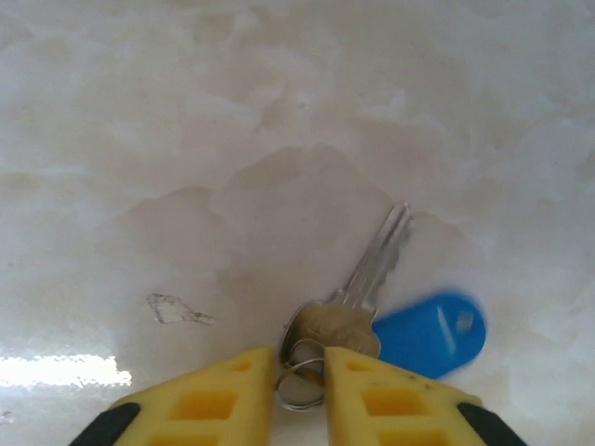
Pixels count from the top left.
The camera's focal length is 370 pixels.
<question>Between saying the blue plastic tag seen at (432, 334) is on the photo's right and saying it is on the photo's left, which is the mistake, the second or the first?</question>
<answer>the second</answer>
<question>Where should a robot be, right or left of the blue plastic tag seen at (432, 334), to pull it away from the side edge of the picture it's nearest?</question>
<answer>left</answer>
